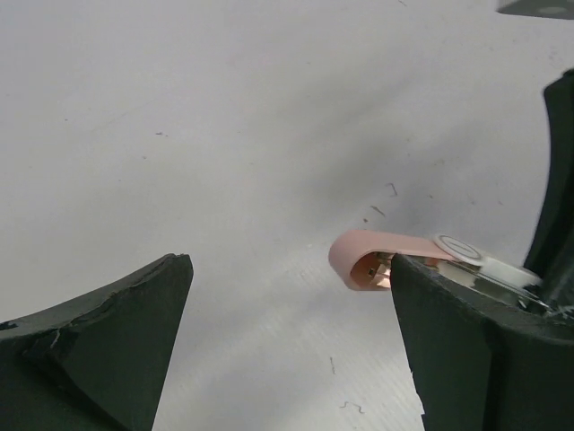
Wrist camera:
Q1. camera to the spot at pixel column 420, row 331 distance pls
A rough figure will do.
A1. Depth: 11 cm.

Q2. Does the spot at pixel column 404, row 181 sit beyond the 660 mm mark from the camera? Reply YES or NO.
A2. NO

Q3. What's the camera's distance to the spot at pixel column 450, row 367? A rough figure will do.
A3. Roughly 9 cm.

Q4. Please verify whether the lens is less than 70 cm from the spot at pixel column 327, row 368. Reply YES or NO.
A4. YES

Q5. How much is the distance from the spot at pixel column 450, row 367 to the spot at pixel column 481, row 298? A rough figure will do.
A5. approx 2 cm

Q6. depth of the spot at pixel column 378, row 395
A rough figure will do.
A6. The camera is 28 cm from the spot at pixel column 378, row 395.

